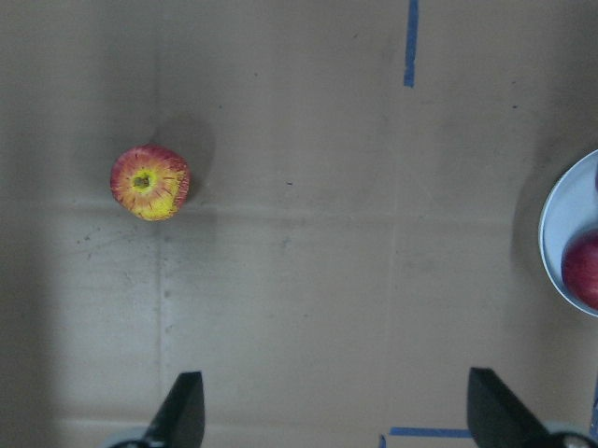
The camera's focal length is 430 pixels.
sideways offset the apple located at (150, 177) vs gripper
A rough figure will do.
147 mm to the left

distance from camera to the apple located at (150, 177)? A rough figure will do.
approx. 385 mm

